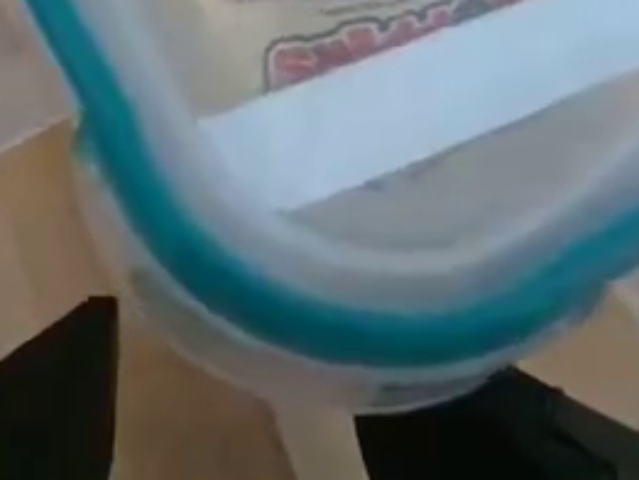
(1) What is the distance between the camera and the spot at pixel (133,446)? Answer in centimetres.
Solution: The camera is 11.8 centimetres from the spot at pixel (133,446).
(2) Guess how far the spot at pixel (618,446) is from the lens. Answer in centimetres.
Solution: Depth: 7.2 centimetres.
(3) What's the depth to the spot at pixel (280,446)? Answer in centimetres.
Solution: Its depth is about 12.4 centimetres.
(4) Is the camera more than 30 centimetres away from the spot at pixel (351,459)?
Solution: No.
